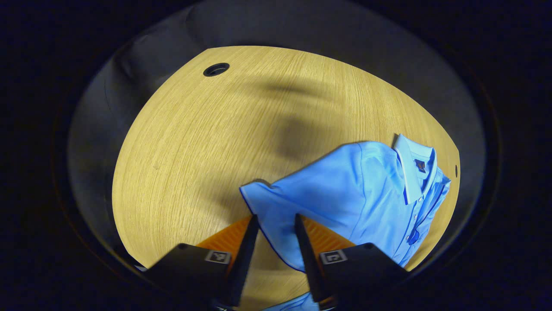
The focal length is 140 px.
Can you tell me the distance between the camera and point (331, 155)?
6.30 inches

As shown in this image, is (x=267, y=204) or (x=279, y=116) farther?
(x=279, y=116)

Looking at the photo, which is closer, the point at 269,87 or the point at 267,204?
the point at 267,204

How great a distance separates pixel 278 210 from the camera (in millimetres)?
141

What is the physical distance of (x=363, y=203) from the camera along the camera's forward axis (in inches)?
5.58

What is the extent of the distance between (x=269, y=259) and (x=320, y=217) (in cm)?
8.6

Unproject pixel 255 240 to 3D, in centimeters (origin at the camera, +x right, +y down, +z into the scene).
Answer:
(-2.2, 10.8, 13.2)

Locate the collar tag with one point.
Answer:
(420, 163)

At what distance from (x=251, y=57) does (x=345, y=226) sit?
38.9 cm

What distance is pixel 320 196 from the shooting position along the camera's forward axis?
0.479ft

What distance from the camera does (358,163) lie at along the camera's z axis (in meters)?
0.153

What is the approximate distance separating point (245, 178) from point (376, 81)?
1.218 feet

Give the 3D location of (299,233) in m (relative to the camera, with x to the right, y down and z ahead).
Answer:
(0.023, 0.080, 0.112)

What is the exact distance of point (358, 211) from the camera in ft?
0.458

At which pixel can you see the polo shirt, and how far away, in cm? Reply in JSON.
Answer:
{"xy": [362, 195], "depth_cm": 14.5}

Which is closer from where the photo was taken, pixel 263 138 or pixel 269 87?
pixel 263 138

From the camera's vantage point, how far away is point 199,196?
0.146 metres

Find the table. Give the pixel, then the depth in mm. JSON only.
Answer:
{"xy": [194, 142], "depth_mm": 166}

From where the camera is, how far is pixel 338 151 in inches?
6.34

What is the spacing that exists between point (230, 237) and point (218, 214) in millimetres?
56
